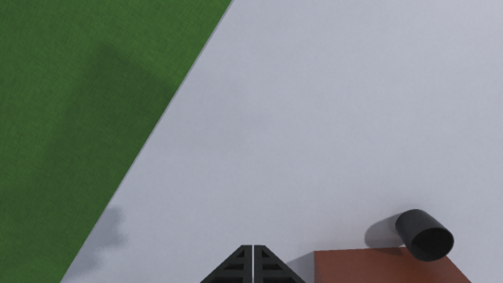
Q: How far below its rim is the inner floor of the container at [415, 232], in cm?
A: 2.4cm
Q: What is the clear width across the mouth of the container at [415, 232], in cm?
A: 3.6cm
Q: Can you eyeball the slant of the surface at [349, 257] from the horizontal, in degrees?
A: 90 deg
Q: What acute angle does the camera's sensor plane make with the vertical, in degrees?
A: 72 deg
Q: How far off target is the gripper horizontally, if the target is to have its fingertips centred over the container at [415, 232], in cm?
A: 17.2cm
